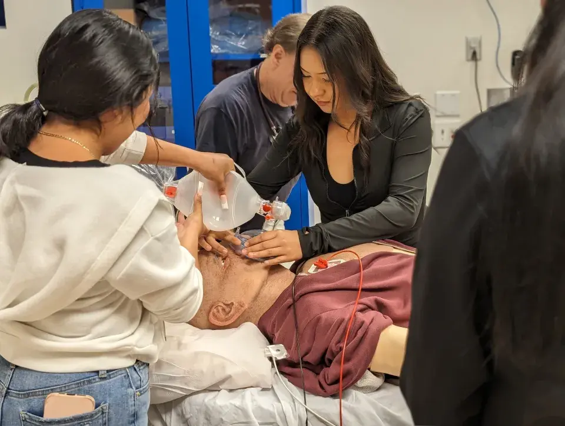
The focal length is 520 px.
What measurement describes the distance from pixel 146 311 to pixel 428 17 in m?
2.05

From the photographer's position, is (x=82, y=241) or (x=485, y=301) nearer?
(x=485, y=301)

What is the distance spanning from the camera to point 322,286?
4.04ft

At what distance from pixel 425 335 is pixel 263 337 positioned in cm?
71

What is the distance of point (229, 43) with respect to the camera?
2.36 m

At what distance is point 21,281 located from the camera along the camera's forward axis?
0.83 metres

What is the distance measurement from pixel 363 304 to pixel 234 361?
0.31 m

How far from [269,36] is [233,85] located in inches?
8.5

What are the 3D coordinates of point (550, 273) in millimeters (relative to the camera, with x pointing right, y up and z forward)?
(253, -57, 494)

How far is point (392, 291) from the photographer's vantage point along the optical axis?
123cm

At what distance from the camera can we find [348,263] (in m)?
1.31

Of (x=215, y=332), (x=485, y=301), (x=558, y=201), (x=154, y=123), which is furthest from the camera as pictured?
(x=154, y=123)

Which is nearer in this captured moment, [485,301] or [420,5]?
[485,301]

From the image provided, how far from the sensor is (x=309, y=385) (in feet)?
3.67

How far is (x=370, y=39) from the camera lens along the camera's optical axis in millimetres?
1368

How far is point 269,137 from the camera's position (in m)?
1.96

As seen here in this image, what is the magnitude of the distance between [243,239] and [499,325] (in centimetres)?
101

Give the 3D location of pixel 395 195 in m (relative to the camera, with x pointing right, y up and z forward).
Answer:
(0.30, 0.05, 1.41)

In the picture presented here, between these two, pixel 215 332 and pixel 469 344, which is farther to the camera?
pixel 215 332

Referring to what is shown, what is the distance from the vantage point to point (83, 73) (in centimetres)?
83

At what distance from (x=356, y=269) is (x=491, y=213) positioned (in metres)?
0.79

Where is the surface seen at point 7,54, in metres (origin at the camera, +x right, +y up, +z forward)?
(-1.18, 0.68, 2.24)

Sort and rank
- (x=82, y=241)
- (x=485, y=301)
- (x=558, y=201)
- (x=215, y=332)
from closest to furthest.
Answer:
(x=558, y=201), (x=485, y=301), (x=82, y=241), (x=215, y=332)
